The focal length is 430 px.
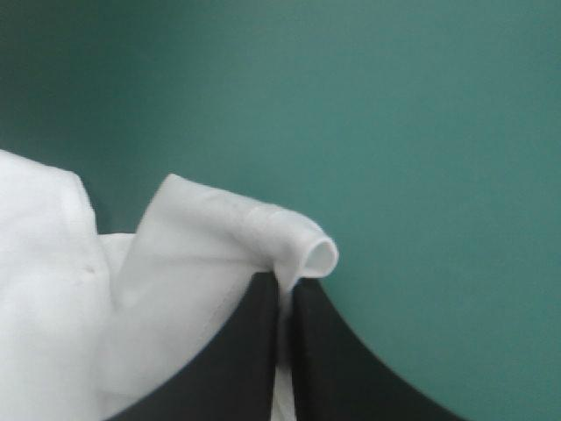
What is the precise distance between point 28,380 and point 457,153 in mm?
208

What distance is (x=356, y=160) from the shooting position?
206 mm

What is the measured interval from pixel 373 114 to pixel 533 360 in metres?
0.139

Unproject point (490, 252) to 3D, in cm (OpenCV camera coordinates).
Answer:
(10.1, 3.0, 21.0)

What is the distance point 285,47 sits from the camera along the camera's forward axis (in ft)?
0.676

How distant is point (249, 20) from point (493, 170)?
0.139 m

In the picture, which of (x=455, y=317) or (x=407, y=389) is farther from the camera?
(x=455, y=317)

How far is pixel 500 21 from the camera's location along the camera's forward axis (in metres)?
0.221

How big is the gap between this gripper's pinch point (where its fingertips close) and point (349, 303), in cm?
8.5

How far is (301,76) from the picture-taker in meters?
0.206

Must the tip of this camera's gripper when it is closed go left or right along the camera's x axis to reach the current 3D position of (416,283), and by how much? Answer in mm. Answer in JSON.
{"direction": "right", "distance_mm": 63}

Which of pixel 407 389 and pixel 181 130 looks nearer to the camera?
pixel 407 389

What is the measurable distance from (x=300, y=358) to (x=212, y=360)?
0.022 meters

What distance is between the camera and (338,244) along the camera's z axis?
202mm

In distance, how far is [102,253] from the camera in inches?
7.12

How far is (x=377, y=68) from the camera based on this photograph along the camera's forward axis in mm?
211

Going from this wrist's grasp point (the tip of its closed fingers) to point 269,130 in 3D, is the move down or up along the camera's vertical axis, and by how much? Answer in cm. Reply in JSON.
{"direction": "up", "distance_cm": 6.0}

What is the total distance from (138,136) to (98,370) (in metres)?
0.097

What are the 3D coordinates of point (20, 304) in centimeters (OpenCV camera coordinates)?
(-10.0, 4.4, 16.8)

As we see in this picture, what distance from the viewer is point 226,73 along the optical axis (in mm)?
202

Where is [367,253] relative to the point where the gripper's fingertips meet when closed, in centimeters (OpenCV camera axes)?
(4.0, -0.3, 8.1)

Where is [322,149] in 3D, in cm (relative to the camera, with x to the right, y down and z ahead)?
(2.0, -1.9, 20.4)

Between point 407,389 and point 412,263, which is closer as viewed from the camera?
point 407,389

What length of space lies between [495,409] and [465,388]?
0.68 inches

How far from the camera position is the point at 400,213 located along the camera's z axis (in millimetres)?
206
